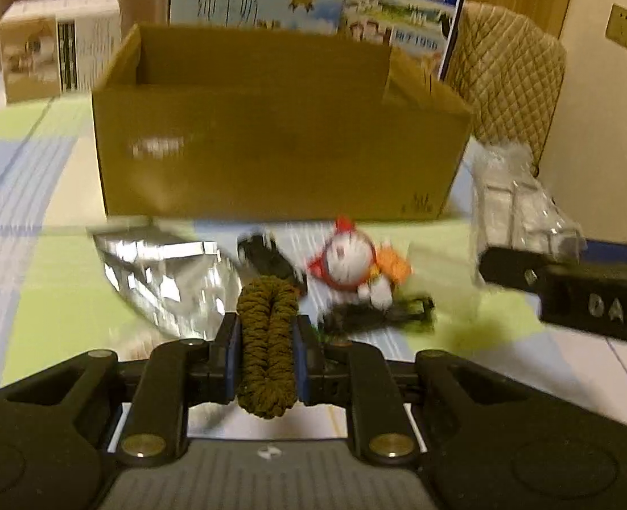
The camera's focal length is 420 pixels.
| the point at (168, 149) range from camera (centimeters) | 32 |
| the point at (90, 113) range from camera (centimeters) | 49 |
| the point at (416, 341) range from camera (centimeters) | 32 |
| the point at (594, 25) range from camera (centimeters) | 75 |
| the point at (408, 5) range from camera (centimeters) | 61 |
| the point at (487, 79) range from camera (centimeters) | 81 |
